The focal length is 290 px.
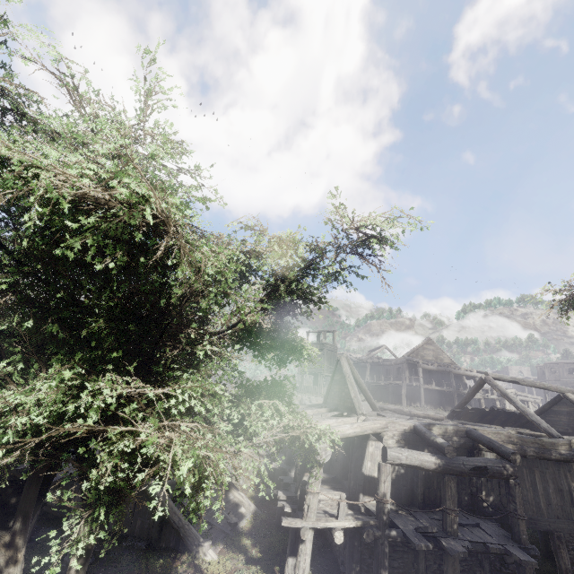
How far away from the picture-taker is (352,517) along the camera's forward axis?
9438 mm

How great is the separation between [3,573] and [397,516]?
10875 millimetres

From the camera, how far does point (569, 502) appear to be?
11.7m

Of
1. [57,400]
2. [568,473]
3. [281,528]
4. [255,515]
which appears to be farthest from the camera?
[255,515]

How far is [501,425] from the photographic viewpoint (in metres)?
20.7

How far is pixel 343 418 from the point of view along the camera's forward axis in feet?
42.0

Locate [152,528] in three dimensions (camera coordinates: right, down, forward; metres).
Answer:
(-5.91, 10.66, 12.66)

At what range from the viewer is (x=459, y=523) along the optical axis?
33.0ft

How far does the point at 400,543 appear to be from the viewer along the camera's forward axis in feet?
35.3

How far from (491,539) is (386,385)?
2802cm

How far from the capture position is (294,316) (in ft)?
24.6

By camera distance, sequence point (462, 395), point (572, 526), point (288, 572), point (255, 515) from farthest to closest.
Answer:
1. point (462, 395)
2. point (255, 515)
3. point (572, 526)
4. point (288, 572)

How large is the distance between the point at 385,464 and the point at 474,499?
5045mm

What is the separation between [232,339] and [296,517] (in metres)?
7.35

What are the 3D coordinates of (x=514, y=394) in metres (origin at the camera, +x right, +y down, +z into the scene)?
(30.15, 14.21, 38.06)

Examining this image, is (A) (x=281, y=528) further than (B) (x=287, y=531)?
Yes

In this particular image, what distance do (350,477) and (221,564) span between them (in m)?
5.99

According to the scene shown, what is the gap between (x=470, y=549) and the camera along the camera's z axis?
8.78 m

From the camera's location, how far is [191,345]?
209 inches

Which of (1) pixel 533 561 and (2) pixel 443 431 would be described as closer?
(1) pixel 533 561

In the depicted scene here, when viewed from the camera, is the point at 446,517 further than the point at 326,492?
No

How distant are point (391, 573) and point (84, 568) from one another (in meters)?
10.3

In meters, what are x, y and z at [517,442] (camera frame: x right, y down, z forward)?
(10.03, 6.76, 12.46)
